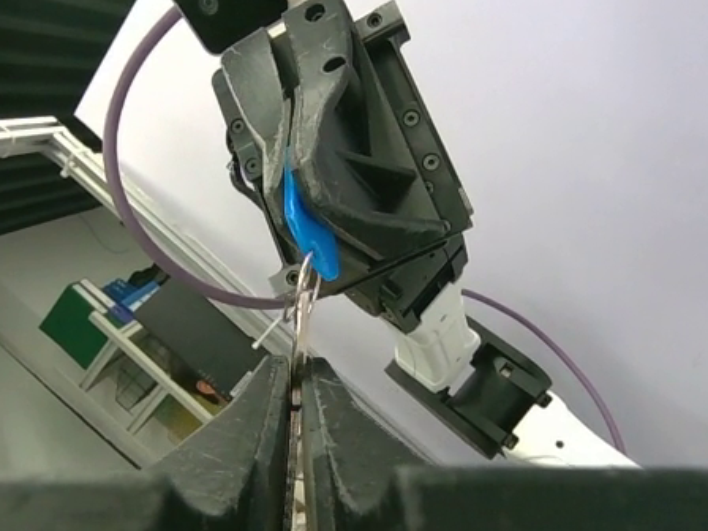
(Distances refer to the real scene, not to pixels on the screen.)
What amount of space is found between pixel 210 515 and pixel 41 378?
144.57 inches

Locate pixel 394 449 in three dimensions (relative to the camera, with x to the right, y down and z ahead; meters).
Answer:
(0.006, 0.027, 0.089)

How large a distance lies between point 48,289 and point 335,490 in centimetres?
375.4

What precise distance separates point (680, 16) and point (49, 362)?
10.923 ft

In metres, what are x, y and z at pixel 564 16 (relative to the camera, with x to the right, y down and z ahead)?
(0.211, -0.250, 0.650)

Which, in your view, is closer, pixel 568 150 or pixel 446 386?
pixel 446 386

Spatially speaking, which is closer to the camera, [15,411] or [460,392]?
[460,392]

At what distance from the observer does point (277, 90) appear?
217mm

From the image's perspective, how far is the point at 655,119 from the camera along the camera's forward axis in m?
0.659

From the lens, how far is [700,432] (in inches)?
28.95

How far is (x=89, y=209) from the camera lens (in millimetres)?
4228

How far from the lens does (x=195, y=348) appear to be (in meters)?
0.939

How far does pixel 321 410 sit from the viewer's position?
0.346 feet

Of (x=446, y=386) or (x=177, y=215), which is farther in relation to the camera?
(x=177, y=215)

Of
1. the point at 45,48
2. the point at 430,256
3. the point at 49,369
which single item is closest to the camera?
the point at 430,256

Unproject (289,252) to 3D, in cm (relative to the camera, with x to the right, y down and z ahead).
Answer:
(-2.5, -0.5, 24.3)

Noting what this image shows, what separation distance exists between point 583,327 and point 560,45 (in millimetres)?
310

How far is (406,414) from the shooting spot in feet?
2.589

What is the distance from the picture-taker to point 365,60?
22.8cm

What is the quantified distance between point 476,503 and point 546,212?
70.6cm

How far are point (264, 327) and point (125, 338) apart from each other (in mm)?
2315

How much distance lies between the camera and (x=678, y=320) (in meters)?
0.707

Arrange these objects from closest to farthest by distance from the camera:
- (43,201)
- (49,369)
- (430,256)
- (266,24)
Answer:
(266,24), (430,256), (49,369), (43,201)
